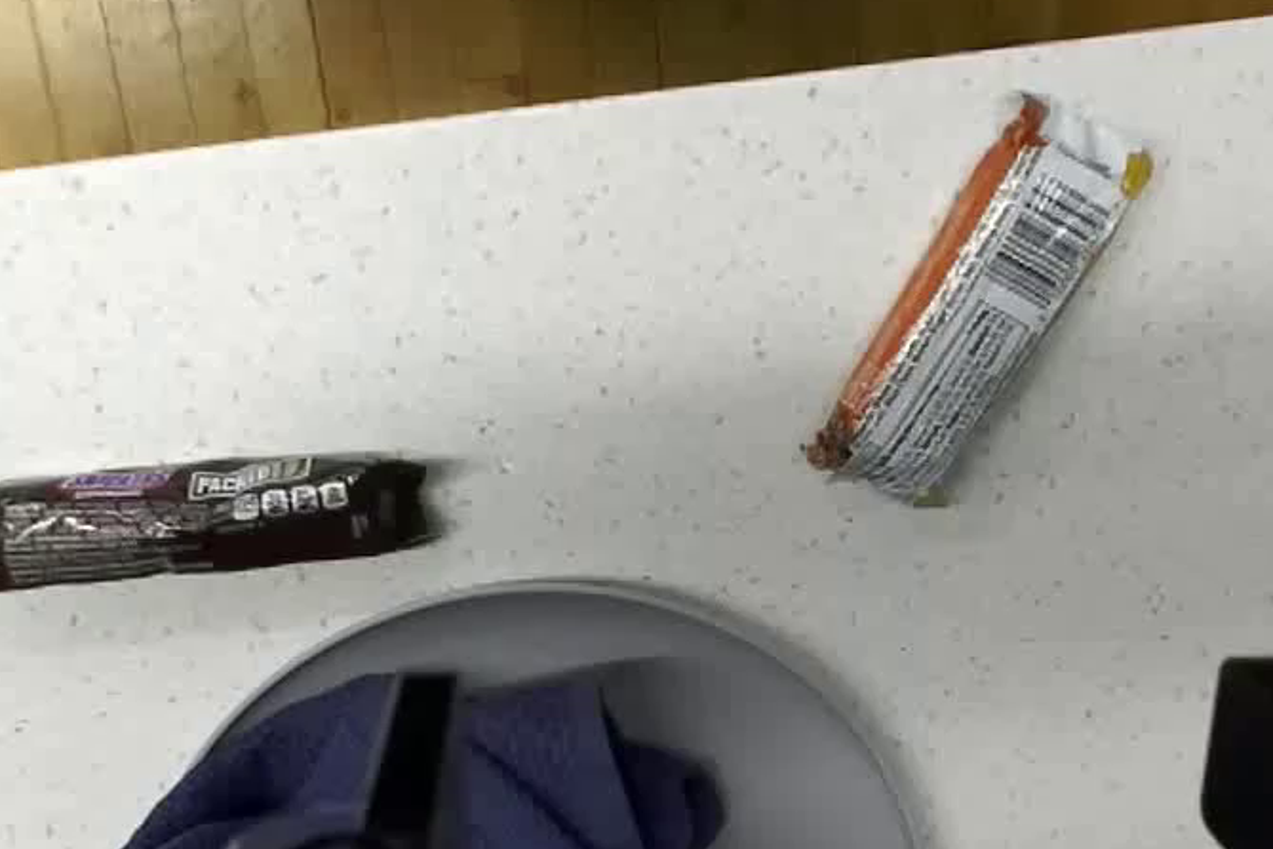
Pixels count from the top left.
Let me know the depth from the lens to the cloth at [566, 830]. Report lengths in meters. 0.390 meters
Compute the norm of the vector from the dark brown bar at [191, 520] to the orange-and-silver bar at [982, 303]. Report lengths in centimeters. 23.4 centimeters
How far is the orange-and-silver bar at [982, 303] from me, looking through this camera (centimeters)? 39.3 centimeters
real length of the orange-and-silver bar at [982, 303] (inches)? 4.7 inches
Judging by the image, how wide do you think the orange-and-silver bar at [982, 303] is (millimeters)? 42 millimeters
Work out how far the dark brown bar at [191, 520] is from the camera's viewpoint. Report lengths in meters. 0.401 meters
